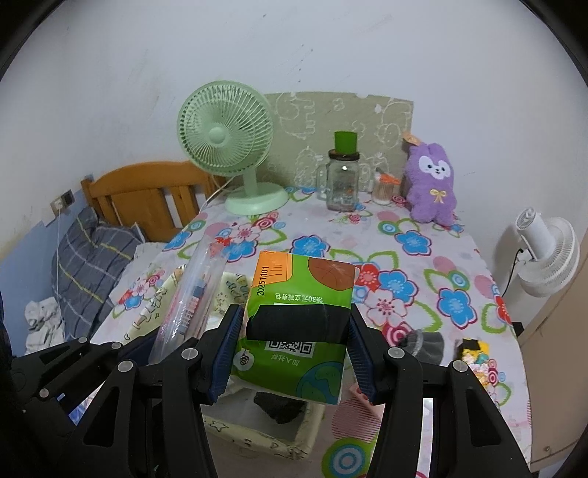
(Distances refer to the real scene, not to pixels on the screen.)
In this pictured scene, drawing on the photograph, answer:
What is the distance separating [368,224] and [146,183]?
32.03 inches

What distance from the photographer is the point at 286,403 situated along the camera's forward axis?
0.542 ft

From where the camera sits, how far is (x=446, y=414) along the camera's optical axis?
0.153 feet

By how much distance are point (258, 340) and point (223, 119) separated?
41.0 cm

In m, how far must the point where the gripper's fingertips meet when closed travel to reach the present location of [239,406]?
0.16

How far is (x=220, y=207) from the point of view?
591mm

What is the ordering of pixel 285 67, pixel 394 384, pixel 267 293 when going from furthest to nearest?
pixel 285 67
pixel 267 293
pixel 394 384

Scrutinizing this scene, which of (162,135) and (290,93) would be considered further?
(162,135)

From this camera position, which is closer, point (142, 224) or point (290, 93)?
point (290, 93)

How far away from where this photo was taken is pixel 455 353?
0.23 meters

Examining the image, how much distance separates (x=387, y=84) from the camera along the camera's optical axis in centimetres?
42.2

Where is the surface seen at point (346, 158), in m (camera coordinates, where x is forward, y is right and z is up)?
(0.447, 0.117, 0.200)

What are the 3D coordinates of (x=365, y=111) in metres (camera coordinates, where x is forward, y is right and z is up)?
(0.486, 0.192, 0.364)

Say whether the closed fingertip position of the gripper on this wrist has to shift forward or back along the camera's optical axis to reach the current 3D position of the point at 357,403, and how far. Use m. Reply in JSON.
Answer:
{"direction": "forward", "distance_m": 0.074}

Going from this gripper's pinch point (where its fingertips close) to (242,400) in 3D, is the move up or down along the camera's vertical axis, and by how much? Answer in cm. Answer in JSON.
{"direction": "down", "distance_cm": 12.6}

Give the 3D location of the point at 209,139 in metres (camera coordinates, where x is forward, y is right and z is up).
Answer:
(0.390, -0.165, 0.222)

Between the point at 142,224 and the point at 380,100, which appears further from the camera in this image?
the point at 142,224

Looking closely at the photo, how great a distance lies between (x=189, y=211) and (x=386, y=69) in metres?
0.79

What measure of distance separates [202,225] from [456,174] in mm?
720

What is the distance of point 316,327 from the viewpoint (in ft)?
0.31

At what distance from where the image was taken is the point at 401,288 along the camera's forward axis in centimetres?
33.1

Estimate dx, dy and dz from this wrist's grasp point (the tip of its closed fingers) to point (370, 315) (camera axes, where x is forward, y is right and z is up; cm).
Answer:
(16.9, 10.9, -5.3)

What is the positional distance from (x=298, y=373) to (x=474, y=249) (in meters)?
0.51

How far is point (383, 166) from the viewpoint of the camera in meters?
0.57

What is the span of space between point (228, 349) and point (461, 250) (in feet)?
1.64

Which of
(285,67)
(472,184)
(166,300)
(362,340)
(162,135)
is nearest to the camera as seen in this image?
(362,340)

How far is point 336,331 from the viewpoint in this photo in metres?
0.09
